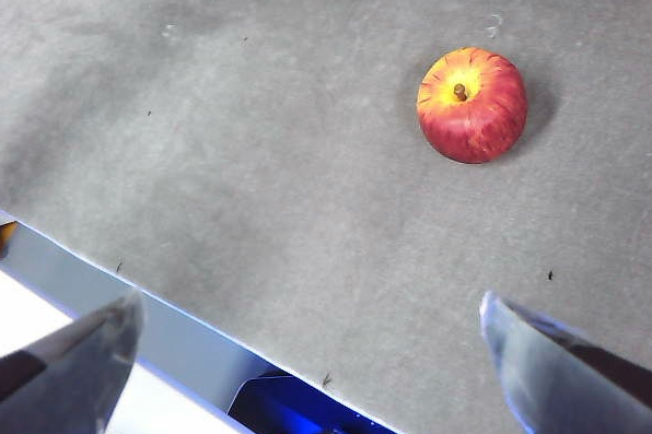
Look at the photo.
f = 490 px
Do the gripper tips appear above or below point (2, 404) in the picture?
above
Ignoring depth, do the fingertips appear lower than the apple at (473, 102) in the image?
yes
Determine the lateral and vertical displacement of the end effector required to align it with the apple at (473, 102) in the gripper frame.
right 98 millimeters and up 24 millimeters
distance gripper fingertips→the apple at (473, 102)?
220 millimeters
